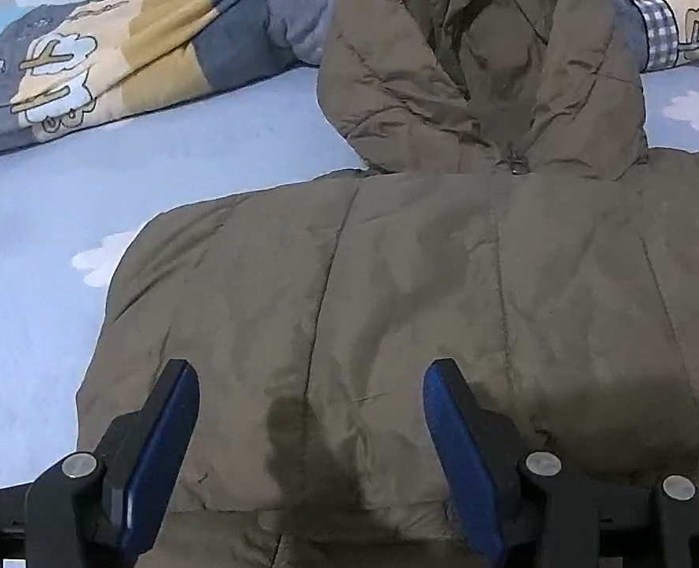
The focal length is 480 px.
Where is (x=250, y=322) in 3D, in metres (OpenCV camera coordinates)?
(-0.040, 0.016, 0.194)

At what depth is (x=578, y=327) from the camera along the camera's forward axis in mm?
161

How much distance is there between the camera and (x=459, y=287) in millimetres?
188

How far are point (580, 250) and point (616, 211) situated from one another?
40 millimetres

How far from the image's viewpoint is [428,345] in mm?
168

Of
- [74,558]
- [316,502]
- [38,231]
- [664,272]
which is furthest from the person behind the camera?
[38,231]

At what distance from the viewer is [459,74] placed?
0.414m

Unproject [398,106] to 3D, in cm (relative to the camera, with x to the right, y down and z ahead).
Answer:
(3.6, -12.3, 32.1)

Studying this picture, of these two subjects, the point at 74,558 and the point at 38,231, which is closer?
the point at 74,558

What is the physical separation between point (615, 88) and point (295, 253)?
0.890 feet

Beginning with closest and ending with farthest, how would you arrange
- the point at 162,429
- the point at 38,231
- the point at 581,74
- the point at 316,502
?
the point at 162,429, the point at 316,502, the point at 581,74, the point at 38,231

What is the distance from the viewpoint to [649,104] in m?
0.441

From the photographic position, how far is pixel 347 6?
1.054 feet

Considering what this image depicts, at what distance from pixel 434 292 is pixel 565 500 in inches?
4.92

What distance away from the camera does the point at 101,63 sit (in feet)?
1.669

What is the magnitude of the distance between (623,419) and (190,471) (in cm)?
15.4

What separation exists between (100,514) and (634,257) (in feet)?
0.700

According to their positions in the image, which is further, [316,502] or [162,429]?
[316,502]

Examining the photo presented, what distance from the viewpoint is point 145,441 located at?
82 mm

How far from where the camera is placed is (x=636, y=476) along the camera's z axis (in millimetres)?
147

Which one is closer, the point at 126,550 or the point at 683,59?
the point at 126,550

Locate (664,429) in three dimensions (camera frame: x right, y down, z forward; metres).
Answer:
(0.112, 0.053, 0.140)
